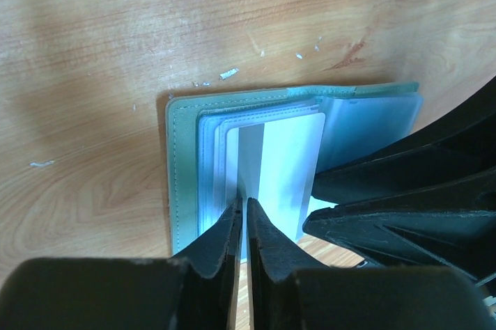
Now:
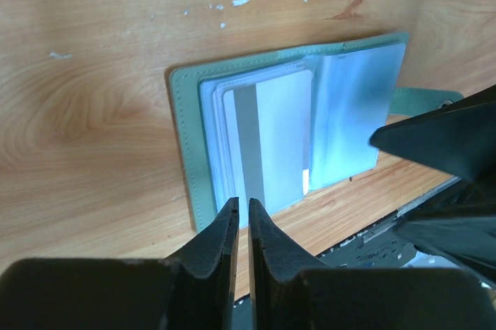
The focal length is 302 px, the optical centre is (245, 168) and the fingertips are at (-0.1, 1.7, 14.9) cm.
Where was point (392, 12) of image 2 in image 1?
[397, 49]
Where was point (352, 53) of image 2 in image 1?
[365, 99]
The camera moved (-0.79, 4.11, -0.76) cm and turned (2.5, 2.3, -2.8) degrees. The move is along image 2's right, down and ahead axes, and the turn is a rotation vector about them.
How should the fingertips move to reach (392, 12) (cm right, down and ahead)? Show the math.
Same point in image 1: (397, 49)
Lens distortion: small
Without the rotation = (397, 49) rotated by (-2.5, -2.3, 2.8) degrees = (385, 73)
Parallax in y = 73 - 12 = 61 px
Pixels from centre = 73 - 168 = -95 px
Depth = (focal length * move down - pixels from centre * move ahead) / parallax = (302 * 4.11 - (-95) * (-0.76)) / 61 = (1241.22 - 72.2) / 61 = 1169.02 / 61 = 19.2 cm
Right of the camera ≈ 9.5 cm
Down from the camera ≈ -10.0 cm
Offset = (right, down, depth) - fingertips = (9.5, -10.0, 19.2) - (-0.1, 1.7, 14.9) = (9.6, -11.7, 4.3) cm
Between the fingers? no
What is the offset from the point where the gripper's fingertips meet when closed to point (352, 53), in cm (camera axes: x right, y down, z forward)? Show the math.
Same point in image 1: (365, 99)
Lens distortion: small
Without the rotation = (365, 99) rotated by (-2.5, -2.3, 2.8) degrees = (353, 119)
Parallax in y = 119 - 53 = 66 px
Pixels from centre = 119 - 168 = -49 px
Depth = (focal length * move down - pixels from centre * move ahead) / parallax = (302 * 4.11 - (-49) * (-0.76)) / 66 = (1241.22 - 37.24) / 66 = 1203.98 / 66 = 18.2 cm
Right of the camera = (x - centre x) * depth / focal length = (352 - 245) * 18.2 / 302 = 6.4 cm
Down from the camera = (y - centre y) * depth / focal length = (53 - 168) * 18.2 / 302 = -6.9 cm
Offset = (right, down, depth) - fingertips = (6.4, -6.9, 18.2) - (-0.1, 1.7, 14.9) = (6.5, -8.6, 3.3) cm
Between the fingers? no
